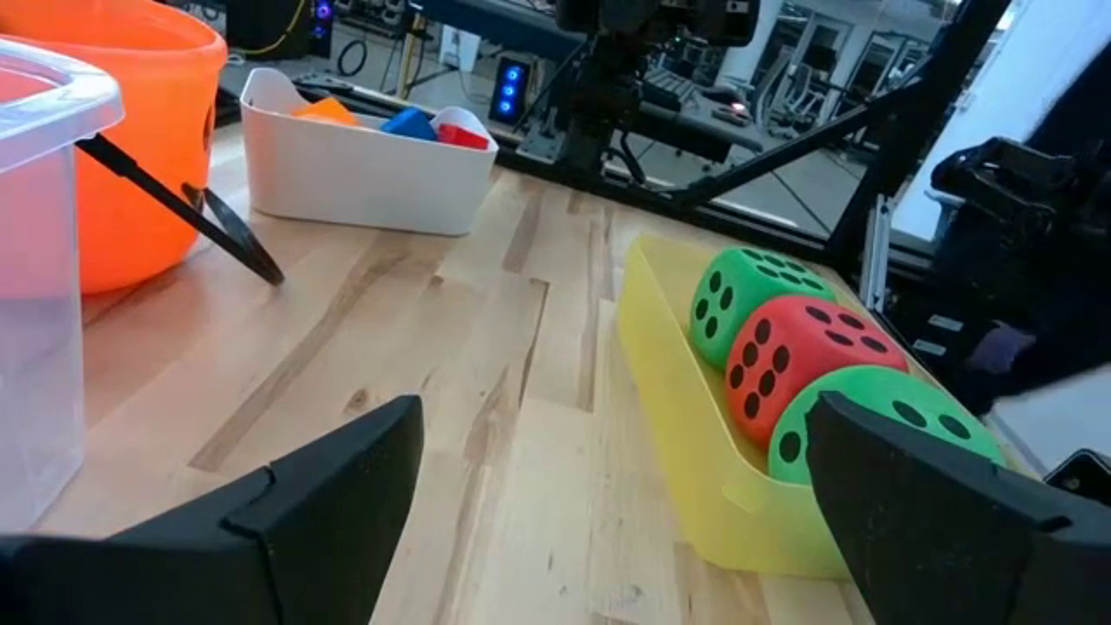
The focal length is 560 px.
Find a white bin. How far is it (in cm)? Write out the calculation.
Pixel: (354, 174)
Edges: (245, 136), (486, 186)
Span in pixels = √((486 - 245)² + (186 - 136)²) = 246 px
Actual span ≈ 18.2 cm
Depth = focal length · actual span / span in pixels = 560 · 18.2 / 246 = 41.4 cm
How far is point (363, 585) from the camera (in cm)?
8.2
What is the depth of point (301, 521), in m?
0.066
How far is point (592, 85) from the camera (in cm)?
65.1
